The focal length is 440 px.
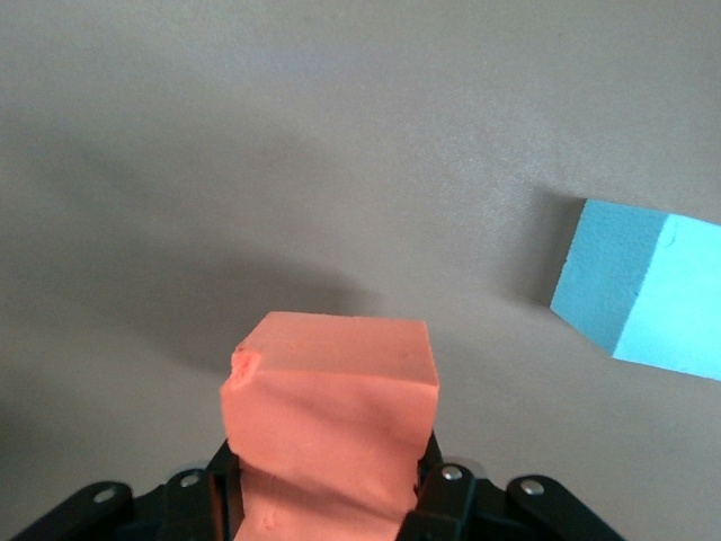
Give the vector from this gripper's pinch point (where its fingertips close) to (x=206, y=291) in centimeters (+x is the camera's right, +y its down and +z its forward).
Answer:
(-6.8, -5.0, 5.6)

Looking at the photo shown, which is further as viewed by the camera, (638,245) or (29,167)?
(29,167)

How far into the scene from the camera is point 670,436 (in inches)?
9.71

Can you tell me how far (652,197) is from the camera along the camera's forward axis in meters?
0.214

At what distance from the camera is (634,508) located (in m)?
0.259

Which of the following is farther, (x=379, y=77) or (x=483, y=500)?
(x=379, y=77)

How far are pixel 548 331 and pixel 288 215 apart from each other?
147 mm

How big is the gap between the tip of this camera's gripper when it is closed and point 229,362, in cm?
9.0

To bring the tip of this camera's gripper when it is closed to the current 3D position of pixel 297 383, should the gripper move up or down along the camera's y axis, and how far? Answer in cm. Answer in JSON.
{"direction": "up", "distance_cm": 3.0}

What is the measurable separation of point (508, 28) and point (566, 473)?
240 millimetres

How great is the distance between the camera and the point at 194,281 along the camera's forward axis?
219 mm

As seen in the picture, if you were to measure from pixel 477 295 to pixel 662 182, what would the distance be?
0.106 metres

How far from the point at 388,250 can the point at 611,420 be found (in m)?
0.161

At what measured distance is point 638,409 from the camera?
242mm

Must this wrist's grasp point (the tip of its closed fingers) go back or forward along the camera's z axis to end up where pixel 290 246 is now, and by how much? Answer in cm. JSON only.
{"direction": "forward", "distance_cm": 5.1}

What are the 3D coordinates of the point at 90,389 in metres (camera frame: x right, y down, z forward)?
(-0.146, 0.063, 0.232)

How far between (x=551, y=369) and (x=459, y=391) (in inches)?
2.02

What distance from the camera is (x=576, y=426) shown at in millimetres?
244

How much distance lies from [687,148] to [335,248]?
0.581 feet

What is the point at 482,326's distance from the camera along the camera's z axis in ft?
0.748

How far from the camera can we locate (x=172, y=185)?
20.7 centimetres

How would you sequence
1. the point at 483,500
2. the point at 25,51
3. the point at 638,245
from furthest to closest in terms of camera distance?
the point at 25,51 → the point at 638,245 → the point at 483,500

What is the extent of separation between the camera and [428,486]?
109 mm

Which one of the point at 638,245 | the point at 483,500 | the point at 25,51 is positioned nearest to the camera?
the point at 483,500

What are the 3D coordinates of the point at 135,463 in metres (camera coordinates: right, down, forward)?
(-0.128, 0.108, 0.244)

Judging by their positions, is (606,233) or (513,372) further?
(513,372)

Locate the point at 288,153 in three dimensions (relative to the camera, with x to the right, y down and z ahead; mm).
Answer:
(-35, -56, 205)
